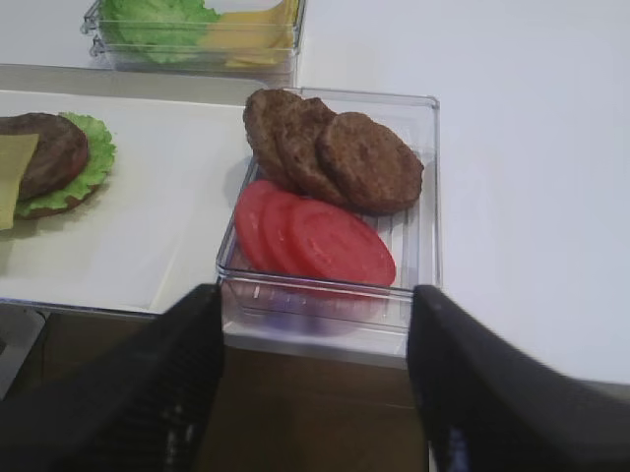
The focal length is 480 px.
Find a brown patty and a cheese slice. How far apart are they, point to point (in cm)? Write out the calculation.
Brown patty: at (372, 166), depth ~ 35.7 cm
Cheese slice: at (16, 147), depth ~ 35.6 cm
Difference across the image ~ 26.3 cm
Depth difference = 35.7 - 35.6 = 0.1 cm
Distance = sqrt(difference across the image**2 + depth difference**2) = sqrt(26.3**2 + 0.1**2) = 26.3 cm
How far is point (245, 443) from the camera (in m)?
1.032
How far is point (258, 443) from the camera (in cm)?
103.2
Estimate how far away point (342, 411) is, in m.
1.071
